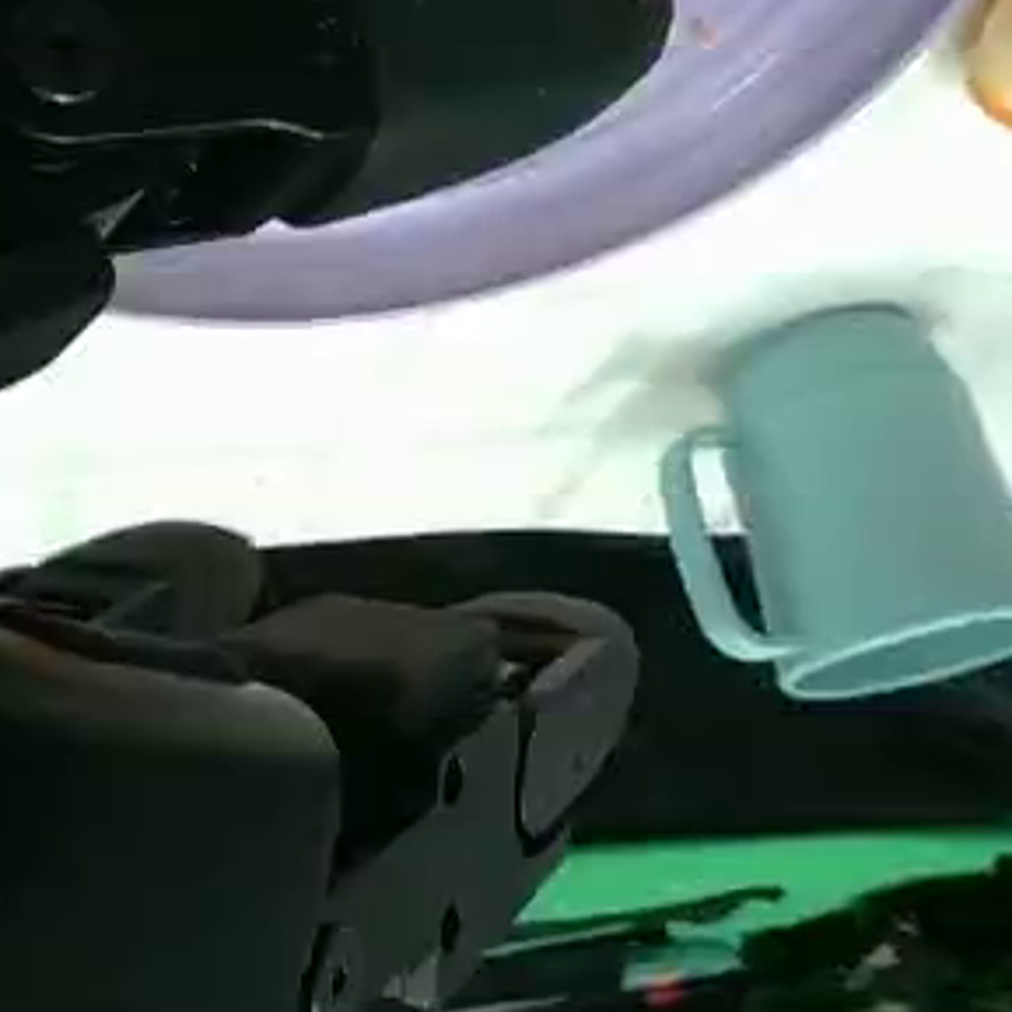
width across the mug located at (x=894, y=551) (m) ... 0.095
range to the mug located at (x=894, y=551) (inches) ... 14.4
